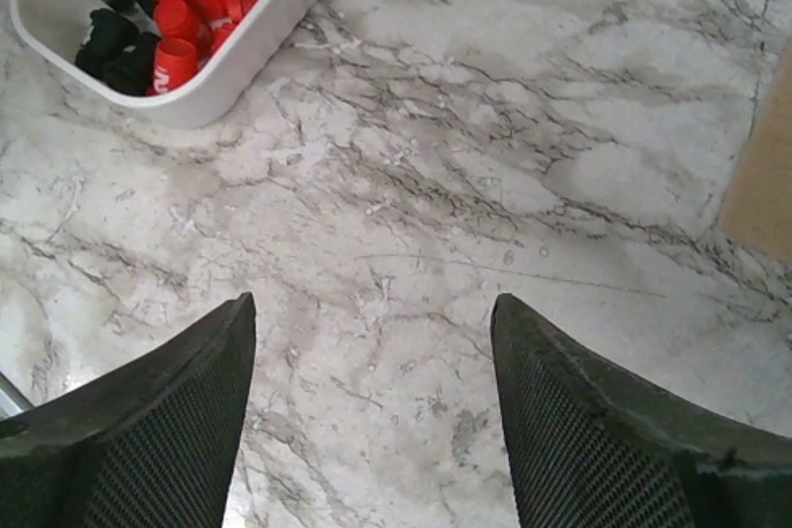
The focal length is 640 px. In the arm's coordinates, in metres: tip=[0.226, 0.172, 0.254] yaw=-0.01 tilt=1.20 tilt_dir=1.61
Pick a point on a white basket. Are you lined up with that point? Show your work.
White basket: pixel (52, 0)
Where the gripper would land if it went straight down: (419, 398)
Gap right in the picture ≈ -0.243 m
Gap up in the picture ≈ 0.261 m
Picture right, in the arm's axes = (cos(yaw), sin(yaw)) = (cos(-0.01), sin(-0.01)) = (1.000, -0.010)
Picture up, in the arm's axes = (-sin(yaw), cos(yaw)) = (0.010, 1.000)
Move = gap right × picture right + gap up × picture up = -0.243 × (1.000, -0.010) + 0.261 × (0.010, 1.000) = (-0.240, 0.263) m
Goal = tip + move = (0.226, 0.172) + (-0.240, 0.263) = (-0.014, 0.435) m
Length of the move = √((-0.240)² + 0.263²) = 0.356 m
Lined up (within 0.02 m)? 0.356 ≥ 0.02, so no
